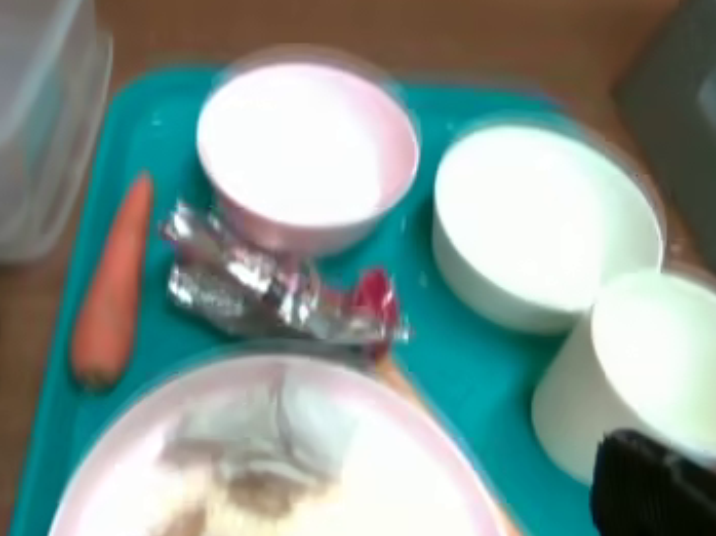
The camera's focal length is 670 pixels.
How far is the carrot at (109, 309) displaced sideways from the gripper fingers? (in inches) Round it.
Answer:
I'd say 3 inches left.
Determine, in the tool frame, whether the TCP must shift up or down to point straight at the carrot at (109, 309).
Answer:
You'd move down.
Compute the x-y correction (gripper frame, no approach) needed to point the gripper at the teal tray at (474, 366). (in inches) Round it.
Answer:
Go 4 inches right and 6 inches down.
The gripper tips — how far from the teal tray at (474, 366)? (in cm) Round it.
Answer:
27 centimeters from the fingertips.
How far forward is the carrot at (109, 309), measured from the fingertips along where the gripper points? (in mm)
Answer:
187 millimeters ahead.
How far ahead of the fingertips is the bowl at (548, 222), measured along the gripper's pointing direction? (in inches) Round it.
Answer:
Around 10 inches forward.
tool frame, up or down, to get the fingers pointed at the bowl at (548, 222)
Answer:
It's down.
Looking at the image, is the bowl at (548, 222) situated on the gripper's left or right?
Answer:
The answer is right.
